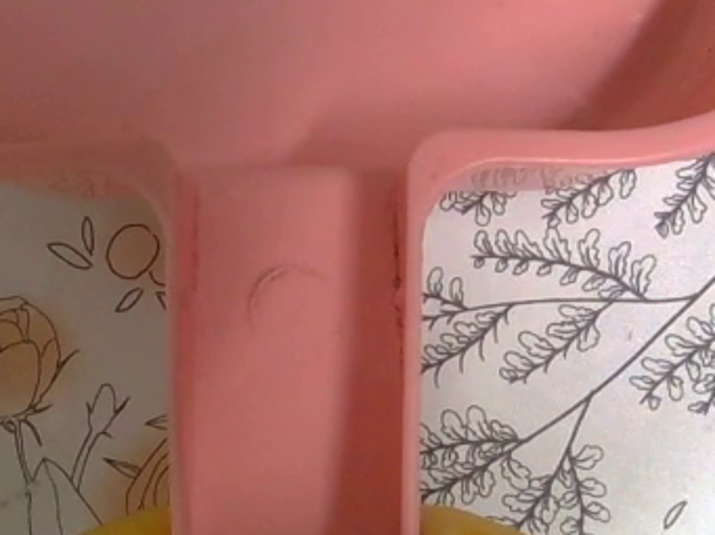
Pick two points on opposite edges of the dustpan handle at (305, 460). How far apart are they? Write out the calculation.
True span: about 2.3 cm
Opposite edges: (172, 462), (413, 459)
Span in pixels = sqrt((413 - 172)^2 + (462 - 459)^2) = 241 px
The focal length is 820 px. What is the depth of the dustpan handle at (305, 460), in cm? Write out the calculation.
Depth = focal length * true span / span in pixels = 820 * 2.3 / 241 = 7.8 cm
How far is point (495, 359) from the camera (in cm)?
12.3
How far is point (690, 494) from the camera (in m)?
0.120
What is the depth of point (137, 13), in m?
0.120
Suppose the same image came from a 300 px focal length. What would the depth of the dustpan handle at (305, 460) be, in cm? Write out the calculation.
Depth = focal length * true span / span in pixels = 300 * 2.3 / 241 = 2.9 cm
